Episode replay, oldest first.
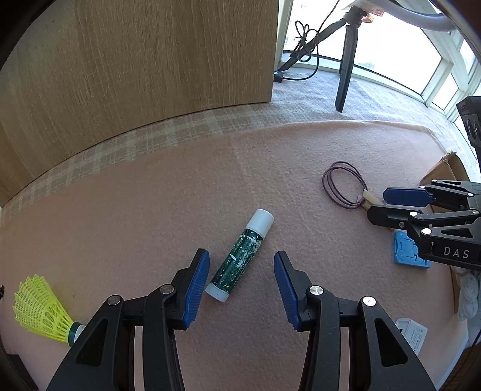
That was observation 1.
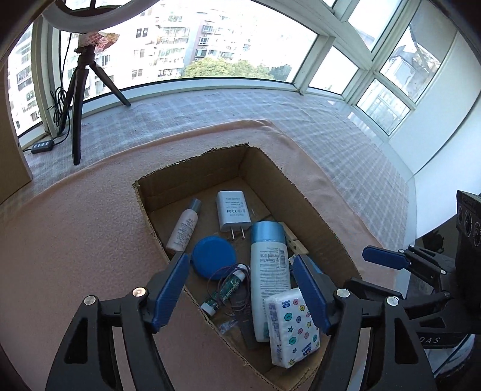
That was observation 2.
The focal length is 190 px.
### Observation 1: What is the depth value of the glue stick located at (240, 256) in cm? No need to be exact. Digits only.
12

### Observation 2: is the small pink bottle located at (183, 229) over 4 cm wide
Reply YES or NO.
NO

